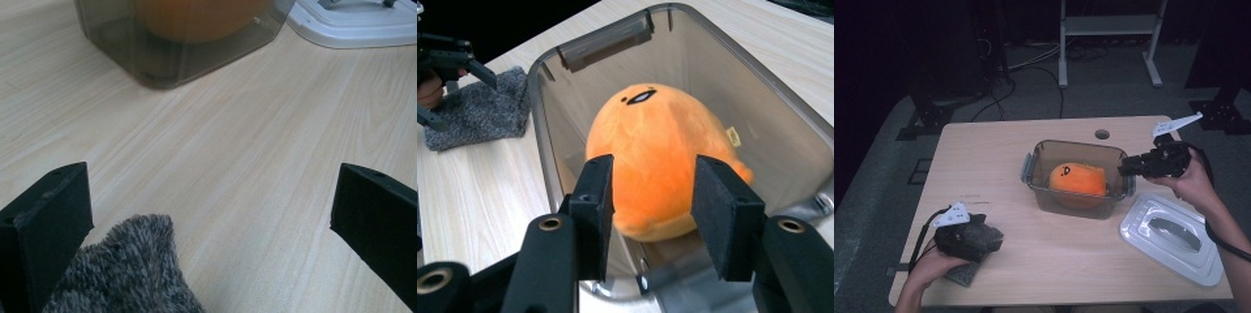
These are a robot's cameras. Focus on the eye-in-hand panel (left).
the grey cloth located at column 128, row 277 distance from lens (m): 0.12
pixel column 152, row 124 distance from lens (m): 0.21
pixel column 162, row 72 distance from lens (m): 0.23
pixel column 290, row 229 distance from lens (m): 0.18
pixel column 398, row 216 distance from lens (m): 0.07
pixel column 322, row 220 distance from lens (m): 0.19
